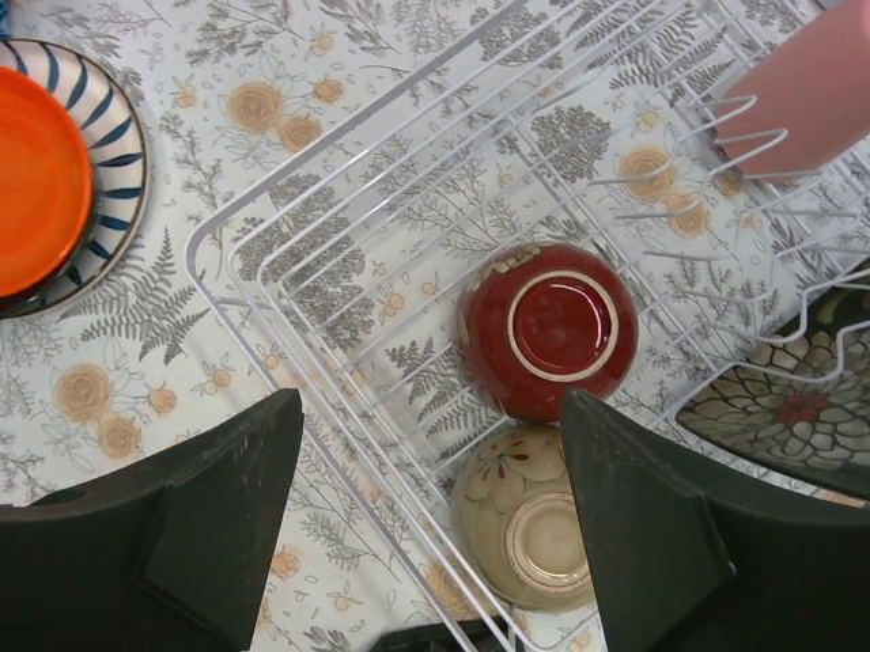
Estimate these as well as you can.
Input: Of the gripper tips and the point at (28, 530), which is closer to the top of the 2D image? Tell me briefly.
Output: The gripper tips are closer to the top edge than the point at (28, 530).
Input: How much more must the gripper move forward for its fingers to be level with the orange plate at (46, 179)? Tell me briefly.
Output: 0.224 metres ahead.
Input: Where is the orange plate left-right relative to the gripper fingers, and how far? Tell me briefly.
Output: 0.261 metres to the left, roughly.
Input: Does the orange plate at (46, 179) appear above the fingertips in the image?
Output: Yes.
